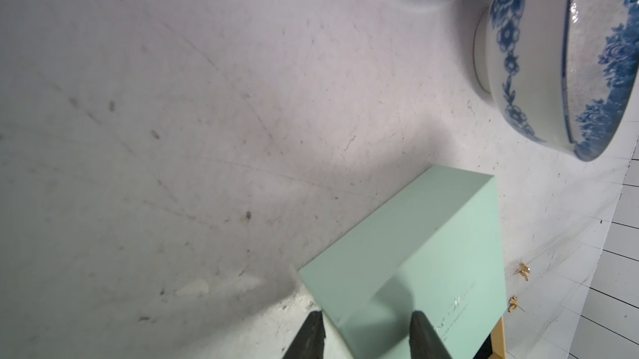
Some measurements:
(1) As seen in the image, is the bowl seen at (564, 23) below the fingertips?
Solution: No
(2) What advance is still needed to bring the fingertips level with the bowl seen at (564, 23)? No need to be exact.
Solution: Approx. 0.03 meters
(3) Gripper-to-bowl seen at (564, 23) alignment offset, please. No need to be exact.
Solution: 0.07 meters right; 0.10 meters up
